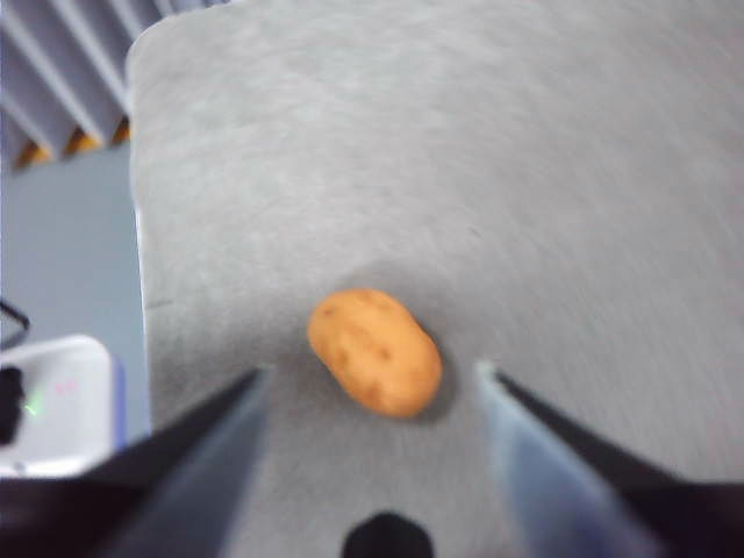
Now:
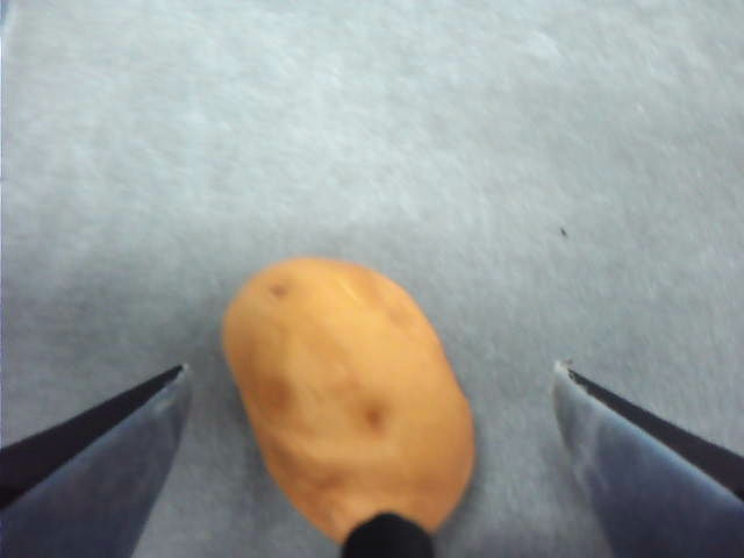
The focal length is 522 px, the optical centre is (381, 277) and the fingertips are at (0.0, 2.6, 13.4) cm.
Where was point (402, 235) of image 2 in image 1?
[384, 263]
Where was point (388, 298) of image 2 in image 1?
[377, 299]
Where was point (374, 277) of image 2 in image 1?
[369, 291]
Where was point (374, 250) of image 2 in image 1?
[371, 276]
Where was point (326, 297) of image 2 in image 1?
[348, 308]
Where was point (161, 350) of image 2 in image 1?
[280, 361]
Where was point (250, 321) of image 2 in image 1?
[318, 330]
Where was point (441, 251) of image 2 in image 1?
[407, 265]
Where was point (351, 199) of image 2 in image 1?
[351, 253]
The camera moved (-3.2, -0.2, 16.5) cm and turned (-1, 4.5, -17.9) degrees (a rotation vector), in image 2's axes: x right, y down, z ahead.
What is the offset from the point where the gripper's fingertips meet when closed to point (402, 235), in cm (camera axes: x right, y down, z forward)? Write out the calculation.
Same point in image 1: (384, 263)
Lens distortion: small
Corrected for the turn = (384, 263) rotated by (1, -4.5, 17.9) degrees = (349, 249)
Shift in x = 349 − 402 = -53 px
Pixels from centre = 349 − 381 = -32 px
Depth = (focal length × move right − pixels from centre × move ahead) / shift = (522 × (-3.2) − (-32) × 16.5) / (-53) = (-1670.4 − (-528)) / (-53) = -1142.4 / (-53) = 21.6 cm
Right of the camera = (x − centre x) × depth / focal length = (402 − 381) × 21.6 / 522 = 0.9 cm
Down from the camera = (y − centre y) × depth / focal length = (235 − 277) × 21.6 / 522 = -1.7 cm
Offset = (right, down, depth) − fingertips = (0.9, -1.7, 21.6) − (0.0, 2.6, 13.4) = (0.9, -4.3, 8.2) cm
Is that point where the fingertips would close? no
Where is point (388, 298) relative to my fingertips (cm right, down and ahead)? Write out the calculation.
Same point in image 1: (377, 299)
Lens distortion: small
Corrected for the turn = (377, 299) rotated by (1, -4.5, 17.9) degrees = (331, 281)
Shift in x = 331 − 388 = -57 px
Pixels from centre = 331 − 381 = -50 px
Depth = (focal length × move right − pixels from centre × move ahead) / shift = (522 × (-3.2) − (-50) × 16.5) / (-57) = (-1670.4 − (-825)) / (-57) = -845.4 / (-57) = 14.8 cm
Right of the camera = (x − centre x) × depth / focal length = (388 − 381) × 14.8 / 522 = 0.2 cm
Down from the camera = (y − centre y) × depth / focal length = (298 − 277) × 14.8 / 522 = 0.6 cm
Offset = (right, down, depth) − fingertips = (0.2, 0.6, 14.8) − (0.0, 2.6, 13.4) = (0.2, -2.0, 1.4) cm
Is that point where the fingertips would close? no
